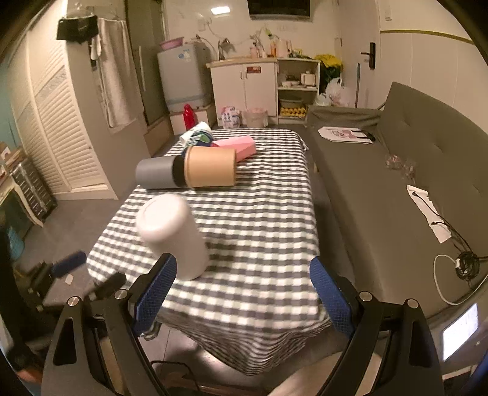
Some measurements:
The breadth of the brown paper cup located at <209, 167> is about four inches.
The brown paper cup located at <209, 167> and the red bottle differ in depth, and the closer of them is the brown paper cup.
